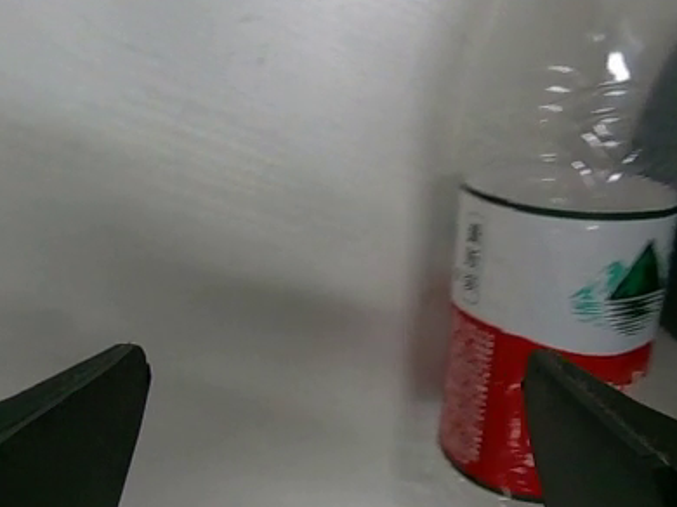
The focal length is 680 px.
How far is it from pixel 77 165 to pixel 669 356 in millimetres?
228

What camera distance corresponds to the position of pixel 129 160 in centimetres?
20.0

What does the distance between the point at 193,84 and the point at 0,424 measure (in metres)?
0.124

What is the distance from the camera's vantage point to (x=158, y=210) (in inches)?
8.15

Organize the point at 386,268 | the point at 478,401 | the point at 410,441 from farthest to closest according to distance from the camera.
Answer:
the point at 410,441 > the point at 386,268 > the point at 478,401

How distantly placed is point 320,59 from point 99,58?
0.061 m

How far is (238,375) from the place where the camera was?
0.757 feet

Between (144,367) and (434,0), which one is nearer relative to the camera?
(144,367)

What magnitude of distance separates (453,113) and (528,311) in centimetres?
7.0

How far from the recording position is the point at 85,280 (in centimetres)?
21.0

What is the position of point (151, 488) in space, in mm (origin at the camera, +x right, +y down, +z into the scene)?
(-66, 84, 239)

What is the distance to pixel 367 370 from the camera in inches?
9.47

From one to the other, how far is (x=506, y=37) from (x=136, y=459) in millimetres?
182

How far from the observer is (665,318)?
23.9cm

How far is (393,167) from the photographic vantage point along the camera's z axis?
8.56 inches

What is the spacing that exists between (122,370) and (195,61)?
9.7cm

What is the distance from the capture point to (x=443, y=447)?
0.215 metres

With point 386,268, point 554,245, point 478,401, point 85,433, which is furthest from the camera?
point 386,268

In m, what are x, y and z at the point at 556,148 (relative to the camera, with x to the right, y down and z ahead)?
(0.057, -0.027, 0.179)

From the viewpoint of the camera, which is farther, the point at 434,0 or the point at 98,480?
the point at 434,0

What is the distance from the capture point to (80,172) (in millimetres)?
199

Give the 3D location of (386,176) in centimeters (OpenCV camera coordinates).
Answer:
(1.5, -2.4, 21.8)

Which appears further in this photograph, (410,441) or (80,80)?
(410,441)
